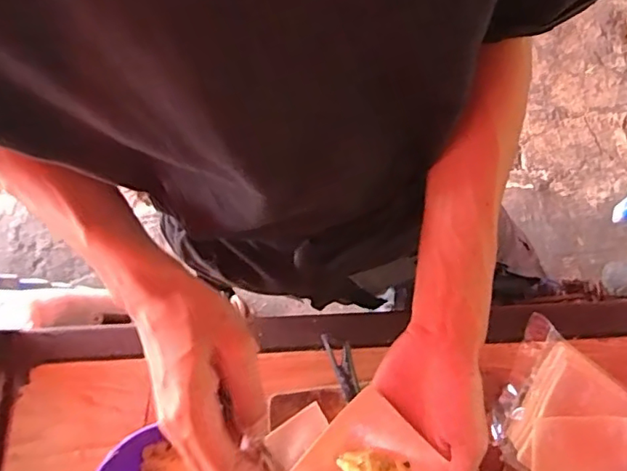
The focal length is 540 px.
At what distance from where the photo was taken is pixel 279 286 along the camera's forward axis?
0.49 meters

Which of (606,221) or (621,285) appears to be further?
(606,221)

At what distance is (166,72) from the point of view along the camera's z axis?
0.27 metres

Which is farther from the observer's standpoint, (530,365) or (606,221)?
(606,221)

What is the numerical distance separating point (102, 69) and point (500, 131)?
0.841 feet

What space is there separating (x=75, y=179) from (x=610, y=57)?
1479 mm

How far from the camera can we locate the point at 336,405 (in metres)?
0.56

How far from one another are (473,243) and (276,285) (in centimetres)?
18.0

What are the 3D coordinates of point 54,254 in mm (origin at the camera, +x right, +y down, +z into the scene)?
(-669, 35, 1665)

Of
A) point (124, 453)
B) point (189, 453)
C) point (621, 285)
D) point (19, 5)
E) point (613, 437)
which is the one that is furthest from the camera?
point (621, 285)

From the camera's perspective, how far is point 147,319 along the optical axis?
0.41 metres

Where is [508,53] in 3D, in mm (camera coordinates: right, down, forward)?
(143, -133, 362)

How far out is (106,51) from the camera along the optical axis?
0.833 ft

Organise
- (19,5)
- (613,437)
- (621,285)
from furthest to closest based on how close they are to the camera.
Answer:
1. (621,285)
2. (613,437)
3. (19,5)

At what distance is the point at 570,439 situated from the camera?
1.605 feet

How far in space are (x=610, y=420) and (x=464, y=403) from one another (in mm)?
205

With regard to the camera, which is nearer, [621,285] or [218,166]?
[218,166]

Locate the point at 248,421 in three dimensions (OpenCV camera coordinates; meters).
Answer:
(-0.038, 0.123, 0.403)

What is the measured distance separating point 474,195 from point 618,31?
138.4cm

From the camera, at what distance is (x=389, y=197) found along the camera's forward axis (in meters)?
0.43

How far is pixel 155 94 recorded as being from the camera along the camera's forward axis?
28.2 centimetres

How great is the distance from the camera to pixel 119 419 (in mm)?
614

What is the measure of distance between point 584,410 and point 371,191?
298 mm
